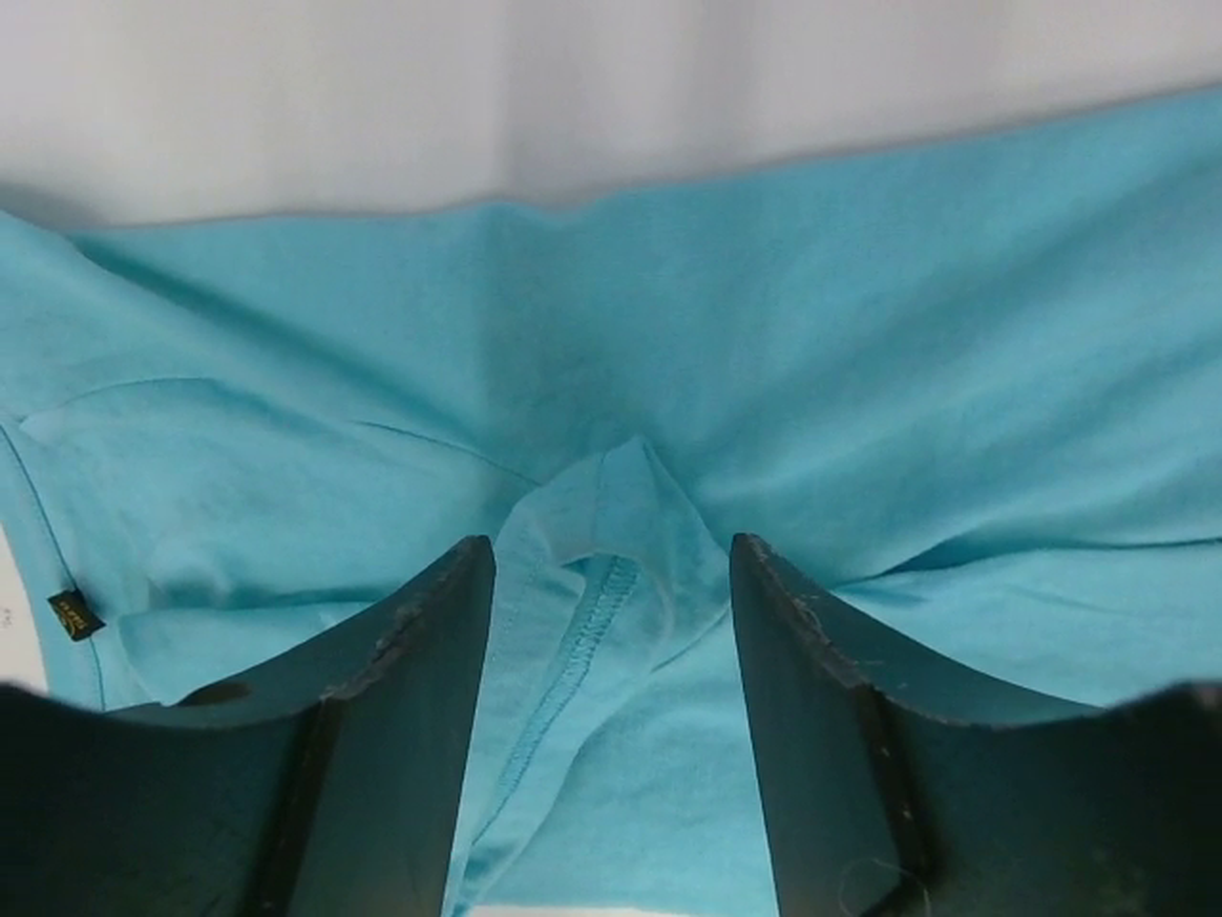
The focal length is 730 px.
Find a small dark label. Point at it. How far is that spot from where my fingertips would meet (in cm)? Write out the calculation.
Where the fingertips would meet: at (619, 538), depth ~ 14.9 cm
Small dark label: at (77, 616), depth ~ 21.6 cm
Ahead = object depth - fingertip depth = 21.6 - 14.9 = 6.7 cm
Right of the fingertips ~ -16.6 cm
Down from the fingertips ~ 3.3 cm
Distance = sqrt(ahead**2 + right**2 + down**2) = sqrt(6.7**2 + (-16.6)**2 + 3.3**2) = 18.2 cm
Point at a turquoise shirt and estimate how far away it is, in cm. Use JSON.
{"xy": [917, 383], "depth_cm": 15.6}
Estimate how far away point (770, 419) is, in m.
0.165
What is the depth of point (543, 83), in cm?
16.2
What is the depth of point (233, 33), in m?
0.173
